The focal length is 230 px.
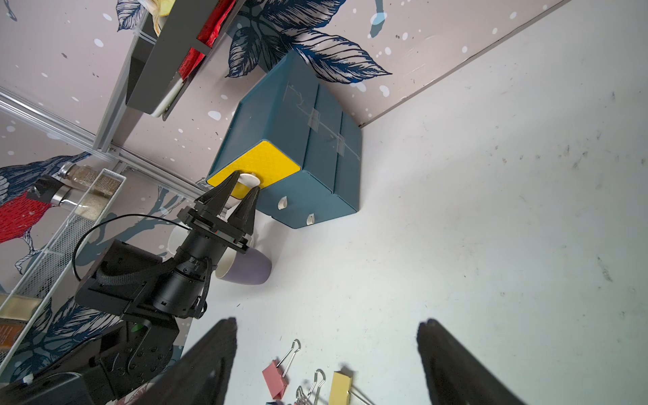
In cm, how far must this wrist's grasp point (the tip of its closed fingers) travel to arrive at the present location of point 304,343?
35.0

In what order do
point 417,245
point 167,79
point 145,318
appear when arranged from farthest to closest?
point 167,79, point 417,245, point 145,318

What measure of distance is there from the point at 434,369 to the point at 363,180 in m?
0.402

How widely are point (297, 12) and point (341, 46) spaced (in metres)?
0.103

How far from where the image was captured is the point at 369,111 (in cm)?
57.1

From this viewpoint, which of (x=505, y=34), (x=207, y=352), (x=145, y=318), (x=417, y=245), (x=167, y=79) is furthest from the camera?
(x=505, y=34)

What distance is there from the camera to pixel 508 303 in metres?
0.246

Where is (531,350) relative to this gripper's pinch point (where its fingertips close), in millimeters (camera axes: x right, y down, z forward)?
(199, 86, 125)

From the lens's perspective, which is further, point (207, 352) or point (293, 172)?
point (293, 172)

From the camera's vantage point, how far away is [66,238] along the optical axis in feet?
1.858

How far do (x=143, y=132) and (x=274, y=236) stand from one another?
0.501 metres

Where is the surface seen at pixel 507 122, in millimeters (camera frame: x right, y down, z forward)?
(265, -105, 329)

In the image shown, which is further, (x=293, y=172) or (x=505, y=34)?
(x=505, y=34)

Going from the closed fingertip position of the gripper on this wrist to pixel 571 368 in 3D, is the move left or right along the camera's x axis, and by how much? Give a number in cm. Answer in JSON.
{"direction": "right", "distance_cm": 21.8}

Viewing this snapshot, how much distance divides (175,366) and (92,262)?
2.691 ft

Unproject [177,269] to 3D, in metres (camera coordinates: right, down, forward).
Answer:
(-0.193, 0.085, 0.298)

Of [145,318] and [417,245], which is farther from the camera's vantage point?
[417,245]

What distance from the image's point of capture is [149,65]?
1.107 ft

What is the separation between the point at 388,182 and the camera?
16.76 inches

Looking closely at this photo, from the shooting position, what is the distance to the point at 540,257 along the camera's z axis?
0.245 metres

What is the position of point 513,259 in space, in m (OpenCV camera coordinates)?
(0.215, 0.063, 0.259)

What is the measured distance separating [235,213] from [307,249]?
0.188 metres

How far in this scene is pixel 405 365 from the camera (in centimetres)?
28.3

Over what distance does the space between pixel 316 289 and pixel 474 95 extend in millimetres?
424

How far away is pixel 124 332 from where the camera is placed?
26.4 cm

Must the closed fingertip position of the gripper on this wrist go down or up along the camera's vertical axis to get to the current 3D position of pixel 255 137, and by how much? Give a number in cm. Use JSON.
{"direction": "up", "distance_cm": 13.5}

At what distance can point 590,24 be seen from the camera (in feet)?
1.034
